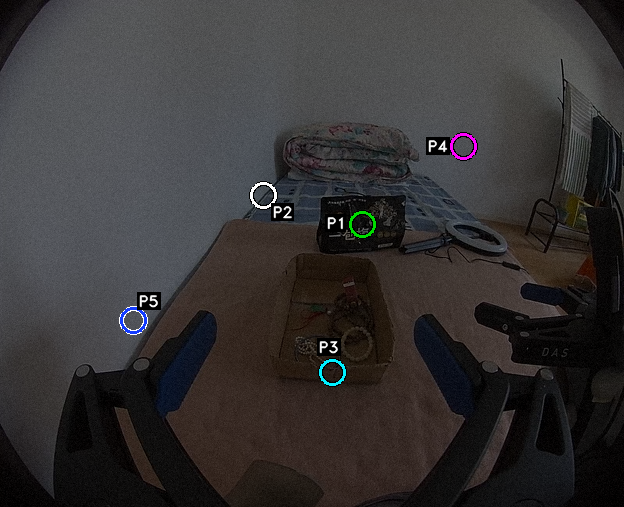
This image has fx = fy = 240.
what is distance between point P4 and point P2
156.5 centimetres
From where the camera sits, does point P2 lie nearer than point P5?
no
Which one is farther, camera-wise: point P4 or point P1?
point P4
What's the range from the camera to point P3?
28.1 centimetres
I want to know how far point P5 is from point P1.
56.5 centimetres
